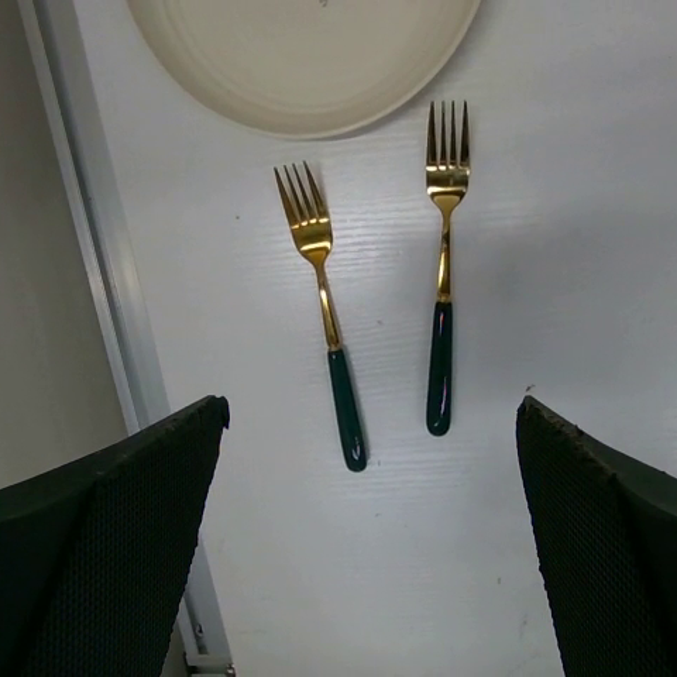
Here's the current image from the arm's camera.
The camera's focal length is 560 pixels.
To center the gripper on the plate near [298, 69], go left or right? left
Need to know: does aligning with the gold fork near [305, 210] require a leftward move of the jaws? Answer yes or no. yes
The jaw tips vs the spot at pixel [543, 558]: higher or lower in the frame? higher
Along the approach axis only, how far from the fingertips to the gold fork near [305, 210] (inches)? 7.2
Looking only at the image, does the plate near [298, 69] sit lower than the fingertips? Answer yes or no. no
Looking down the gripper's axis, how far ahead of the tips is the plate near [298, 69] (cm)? 22.7
